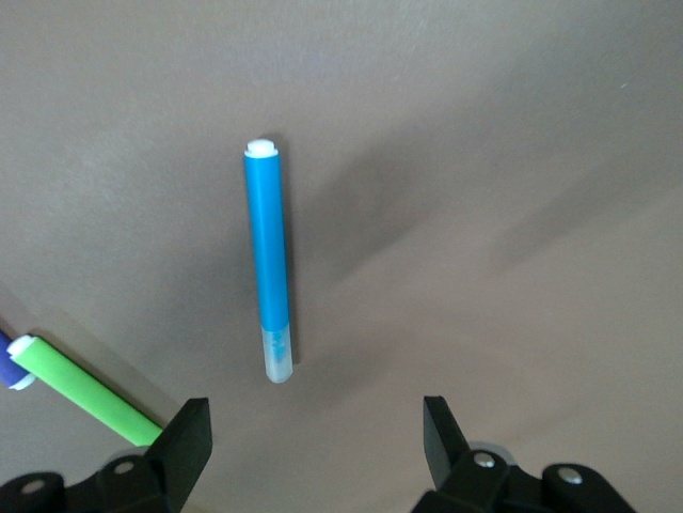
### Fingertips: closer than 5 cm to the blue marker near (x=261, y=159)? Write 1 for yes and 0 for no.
0

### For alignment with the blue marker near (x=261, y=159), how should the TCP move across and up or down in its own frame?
left 2.5 cm, up 10.0 cm

